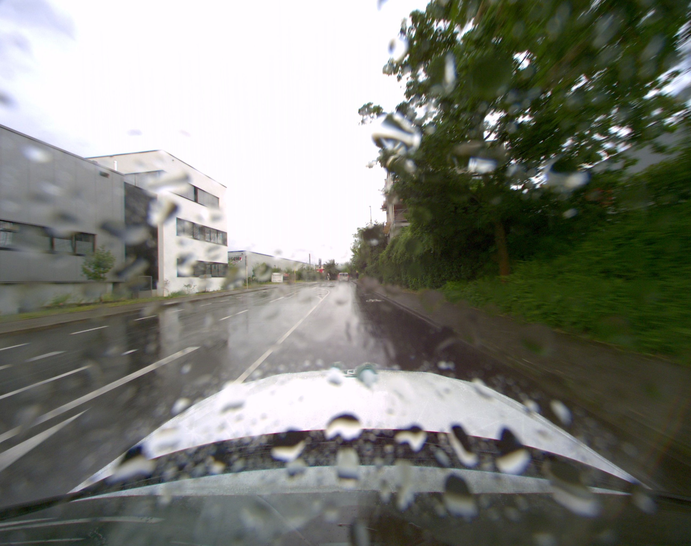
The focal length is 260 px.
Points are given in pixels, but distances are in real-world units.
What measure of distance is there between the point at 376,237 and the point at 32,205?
93.3 feet

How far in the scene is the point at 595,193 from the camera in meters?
7.78

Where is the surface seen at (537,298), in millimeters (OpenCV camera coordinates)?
(4566, 652, 6295)

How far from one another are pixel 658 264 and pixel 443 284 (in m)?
8.47

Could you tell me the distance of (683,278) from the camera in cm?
436

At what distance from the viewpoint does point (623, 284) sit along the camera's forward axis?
483 centimetres

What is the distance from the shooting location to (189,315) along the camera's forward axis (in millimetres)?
24742

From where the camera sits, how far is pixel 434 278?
13662 millimetres

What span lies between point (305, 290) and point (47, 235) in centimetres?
1697

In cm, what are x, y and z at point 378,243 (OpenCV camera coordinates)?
(358, -358, 3297)

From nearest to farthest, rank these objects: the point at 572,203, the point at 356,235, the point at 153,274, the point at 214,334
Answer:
the point at 572,203 → the point at 153,274 → the point at 214,334 → the point at 356,235

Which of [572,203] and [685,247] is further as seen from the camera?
[572,203]

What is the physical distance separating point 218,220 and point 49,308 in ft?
63.0

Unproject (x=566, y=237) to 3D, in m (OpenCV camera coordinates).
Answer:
(6.77, -1.04, 8.10)

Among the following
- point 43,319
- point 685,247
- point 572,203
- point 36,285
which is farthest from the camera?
point 36,285

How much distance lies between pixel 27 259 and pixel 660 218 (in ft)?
78.4

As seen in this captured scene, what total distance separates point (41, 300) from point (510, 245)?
20.3 meters

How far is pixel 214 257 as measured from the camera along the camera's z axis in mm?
28469

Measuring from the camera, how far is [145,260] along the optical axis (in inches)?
818

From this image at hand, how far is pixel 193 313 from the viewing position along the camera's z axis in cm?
2516

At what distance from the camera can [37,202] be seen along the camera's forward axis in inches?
531

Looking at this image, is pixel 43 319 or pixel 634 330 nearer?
pixel 634 330

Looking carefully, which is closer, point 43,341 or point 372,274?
point 43,341
